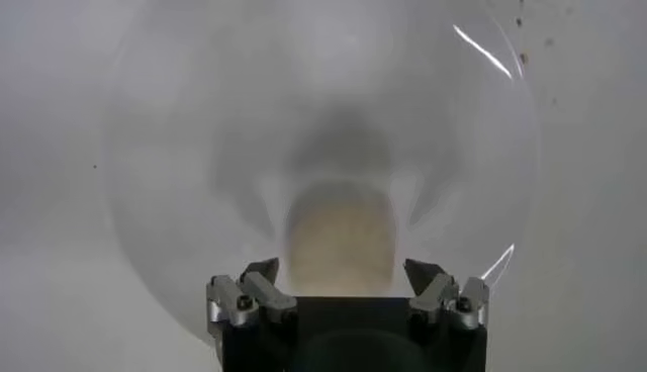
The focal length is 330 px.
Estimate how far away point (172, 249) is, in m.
0.241
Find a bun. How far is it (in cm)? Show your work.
Location: (341, 237)
Edges: (285, 237), (395, 237)
Size in pixels = 395 - 285 = 110 px
Physical size ≈ 8.6 cm
Depth = focal length × physical size / size in pixels = 330 × 8.6 / 110 = 25.8 cm
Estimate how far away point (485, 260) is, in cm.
27.1
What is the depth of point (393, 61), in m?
0.252
